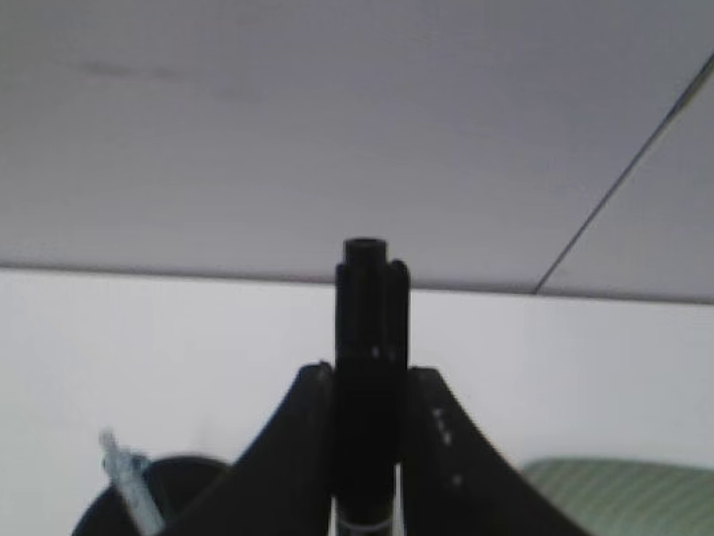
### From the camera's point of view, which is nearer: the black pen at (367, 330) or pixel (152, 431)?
The black pen at (367, 330).

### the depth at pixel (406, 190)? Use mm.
~378 mm.

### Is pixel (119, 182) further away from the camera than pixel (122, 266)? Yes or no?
No.

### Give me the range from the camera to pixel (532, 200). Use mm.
~391 mm.

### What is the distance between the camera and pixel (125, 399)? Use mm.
~389 mm.

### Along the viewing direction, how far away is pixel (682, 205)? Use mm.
~400 mm.

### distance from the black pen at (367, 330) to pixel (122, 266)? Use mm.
~348 mm.

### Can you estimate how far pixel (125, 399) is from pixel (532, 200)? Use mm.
~268 mm.

